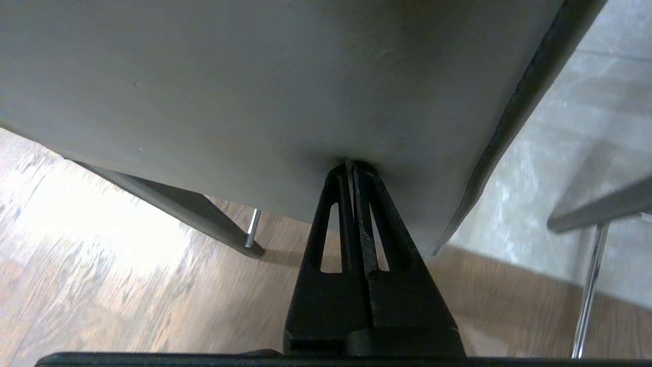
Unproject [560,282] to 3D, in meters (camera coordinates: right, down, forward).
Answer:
(0.461, 0.193, 0.649)

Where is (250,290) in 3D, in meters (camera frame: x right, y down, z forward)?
(-0.181, 0.242, 0.755)

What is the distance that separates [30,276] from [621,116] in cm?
155.8

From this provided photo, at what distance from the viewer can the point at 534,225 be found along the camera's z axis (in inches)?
27.28

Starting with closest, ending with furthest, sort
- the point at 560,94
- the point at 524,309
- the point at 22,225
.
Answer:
the point at 524,309, the point at 560,94, the point at 22,225

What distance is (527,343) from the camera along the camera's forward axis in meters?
0.626

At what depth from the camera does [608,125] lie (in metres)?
0.737

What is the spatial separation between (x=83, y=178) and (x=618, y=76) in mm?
1443

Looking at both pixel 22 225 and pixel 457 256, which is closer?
pixel 457 256

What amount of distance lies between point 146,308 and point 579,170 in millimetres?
1062

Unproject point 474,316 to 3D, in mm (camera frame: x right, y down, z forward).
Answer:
(292, 264, 657)

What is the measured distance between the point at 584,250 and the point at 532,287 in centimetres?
13.4

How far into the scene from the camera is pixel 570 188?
0.705m

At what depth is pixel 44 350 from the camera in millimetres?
817

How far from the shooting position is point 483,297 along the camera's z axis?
2.180ft

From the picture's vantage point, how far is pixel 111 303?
2.719 ft

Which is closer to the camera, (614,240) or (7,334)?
(614,240)

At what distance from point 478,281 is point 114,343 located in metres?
0.865

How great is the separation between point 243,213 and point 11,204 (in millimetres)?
776

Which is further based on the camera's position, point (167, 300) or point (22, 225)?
point (22, 225)

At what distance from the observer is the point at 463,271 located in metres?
0.688

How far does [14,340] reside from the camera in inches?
33.64

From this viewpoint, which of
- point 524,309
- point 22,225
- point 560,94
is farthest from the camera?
point 22,225
